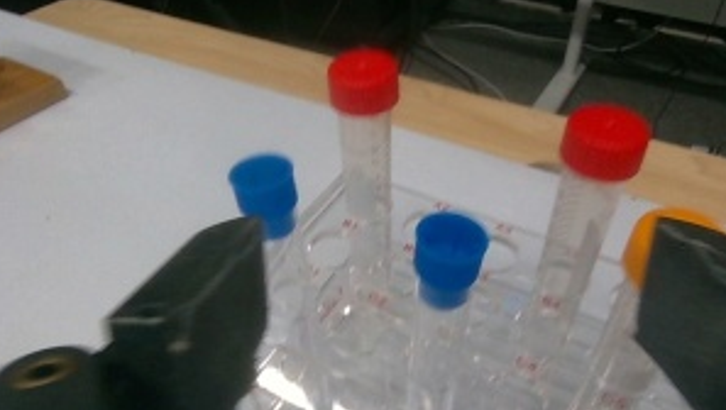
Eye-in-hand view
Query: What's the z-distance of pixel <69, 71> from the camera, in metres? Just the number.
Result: 0.431
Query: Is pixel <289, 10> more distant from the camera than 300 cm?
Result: no
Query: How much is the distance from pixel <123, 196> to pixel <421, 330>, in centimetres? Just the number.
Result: 23.0
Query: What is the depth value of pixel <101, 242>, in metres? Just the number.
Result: 0.288
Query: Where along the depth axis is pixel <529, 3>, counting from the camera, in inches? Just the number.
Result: 79.4
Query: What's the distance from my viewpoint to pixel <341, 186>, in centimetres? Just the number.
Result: 19.7
